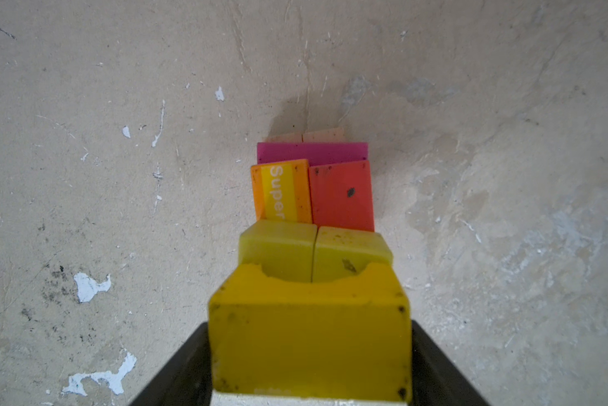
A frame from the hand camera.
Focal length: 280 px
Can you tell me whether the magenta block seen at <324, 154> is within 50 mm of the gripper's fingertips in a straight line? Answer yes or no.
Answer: No.
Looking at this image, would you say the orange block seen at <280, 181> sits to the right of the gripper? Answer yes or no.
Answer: No.
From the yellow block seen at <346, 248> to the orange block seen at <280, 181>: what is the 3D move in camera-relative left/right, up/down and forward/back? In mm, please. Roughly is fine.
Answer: Left: 28 mm / up: 23 mm / forward: 31 mm.
